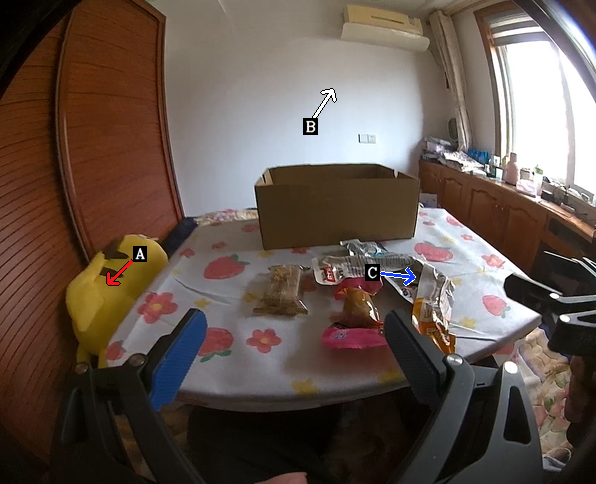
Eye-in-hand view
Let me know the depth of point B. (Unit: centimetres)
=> 169.7
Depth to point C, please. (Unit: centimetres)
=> 29.2
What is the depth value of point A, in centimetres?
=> 44.9
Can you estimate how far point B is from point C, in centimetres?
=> 203.3
